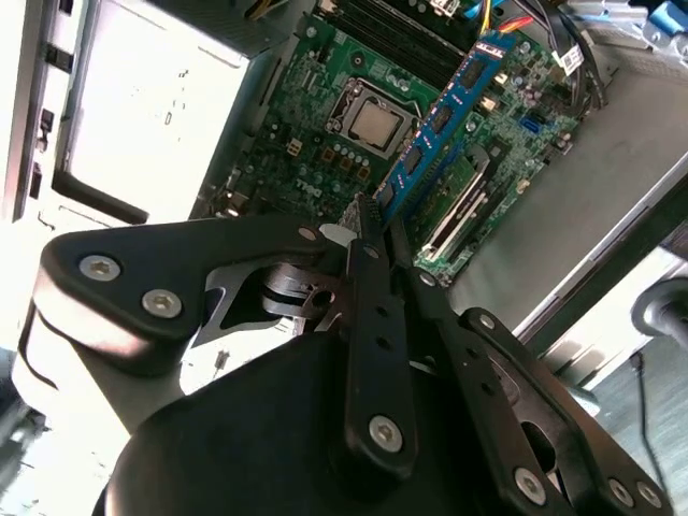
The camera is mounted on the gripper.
| camera-nearest of the spot at (639, 453) and the spot at (610, 450) | The spot at (610, 450). |
| viewer distance to the spot at (182, 298) | 7.8 centimetres. |
| spatial distance the spot at (610, 450) to the spot at (126, 269) | 10.5 centimetres. |
| the spot at (525, 464) z-depth | 7.1 centimetres. |
